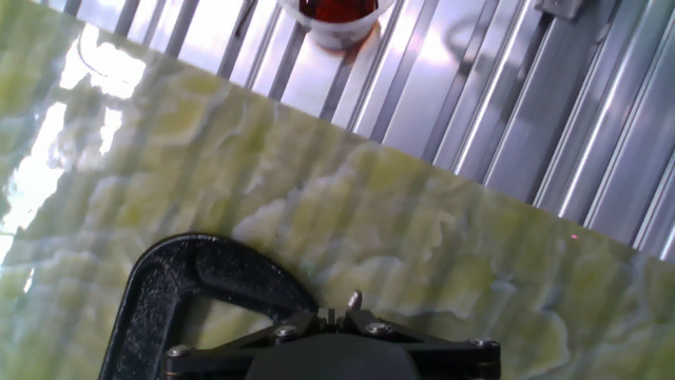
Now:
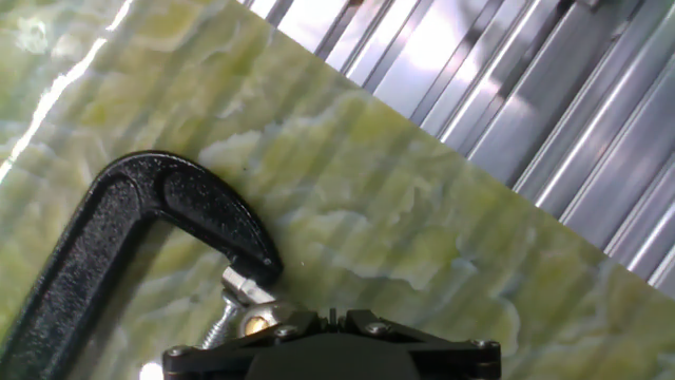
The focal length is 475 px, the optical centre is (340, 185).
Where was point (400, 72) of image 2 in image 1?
[403, 117]
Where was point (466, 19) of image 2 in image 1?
[455, 56]
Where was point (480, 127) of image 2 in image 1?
[489, 152]
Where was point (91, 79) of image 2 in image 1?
[118, 184]
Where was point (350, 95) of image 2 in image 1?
[361, 148]
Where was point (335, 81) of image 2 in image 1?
[344, 138]
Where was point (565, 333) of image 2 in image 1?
[613, 331]
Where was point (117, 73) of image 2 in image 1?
[141, 173]
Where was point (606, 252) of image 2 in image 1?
[636, 247]
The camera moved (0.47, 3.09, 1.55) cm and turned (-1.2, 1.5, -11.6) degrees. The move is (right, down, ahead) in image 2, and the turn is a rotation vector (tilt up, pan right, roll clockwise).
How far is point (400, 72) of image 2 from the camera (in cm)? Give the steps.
Match in image 1: (403, 117)
Lens distortion: small
With the camera's turn undone = (403, 117) rotated by (1.2, -1.5, 11.6) degrees = (404, 120)
Parallax in y = 120 - 72 = 48 px
Pixels from centre = 120 - 185 = -65 px
Depth = (focal length * move down - pixels from centre * move ahead) / parallax = (475 * 3.09 - (-65) * 1.55) / 48 = (1467.75 - (-100.75)) / 48 = 1568.5 / 48 = 32.7 cm
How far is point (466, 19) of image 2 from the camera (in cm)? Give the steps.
Match in image 1: (455, 56)
Lens distortion: small
With the camera's turn undone = (455, 56) rotated by (1.2, -1.5, 11.6) degrees = (467, 71)
Parallax in y = 71 - 19 = 52 px
Pixels from centre = 71 - 185 = -114 px
Depth = (focal length * move down - pixels from centre * move ahead) / parallax = (475 * 3.09 - (-114) * 1.55) / 52 = (1467.75 - (-176.7)) / 52 = 1644.45 / 52 = 31.6 cm
